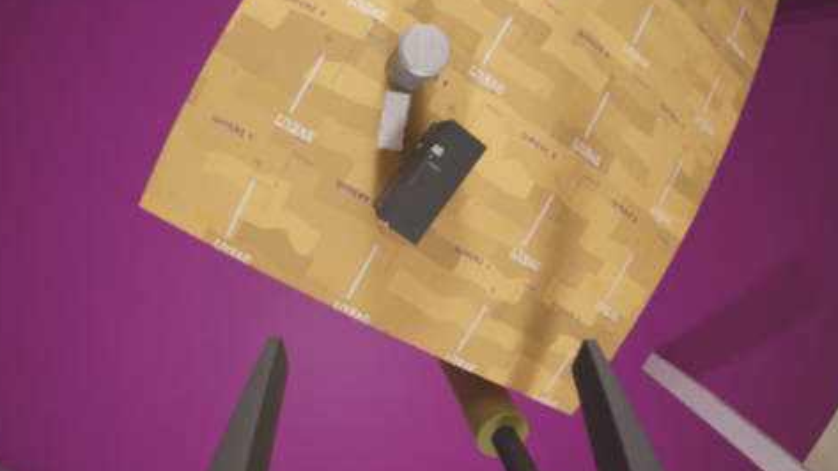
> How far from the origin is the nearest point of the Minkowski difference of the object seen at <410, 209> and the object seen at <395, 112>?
1.5 centimeters
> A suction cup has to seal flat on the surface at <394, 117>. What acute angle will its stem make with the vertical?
1 degree
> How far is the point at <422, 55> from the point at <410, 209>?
15.9 centimeters
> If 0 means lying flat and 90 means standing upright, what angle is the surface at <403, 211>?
0 degrees
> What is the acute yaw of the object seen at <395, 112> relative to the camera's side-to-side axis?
80 degrees
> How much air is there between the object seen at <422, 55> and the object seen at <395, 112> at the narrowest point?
0.7 centimeters
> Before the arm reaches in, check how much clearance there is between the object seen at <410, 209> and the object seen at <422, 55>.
4.8 centimeters
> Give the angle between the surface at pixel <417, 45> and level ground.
0 degrees
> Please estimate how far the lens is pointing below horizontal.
74 degrees
